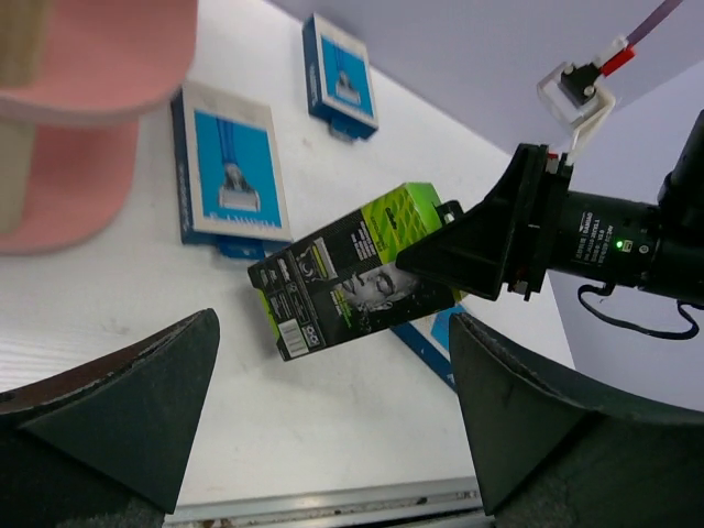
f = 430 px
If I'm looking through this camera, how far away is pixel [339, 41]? 70.6 centimetres
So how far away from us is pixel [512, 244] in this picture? 27.3 centimetres
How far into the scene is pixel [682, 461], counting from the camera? 4.9 centimetres
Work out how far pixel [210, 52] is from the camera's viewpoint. 56.2 centimetres
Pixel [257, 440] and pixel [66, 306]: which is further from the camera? pixel [257, 440]
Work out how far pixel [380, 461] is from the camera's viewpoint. 47.9 centimetres
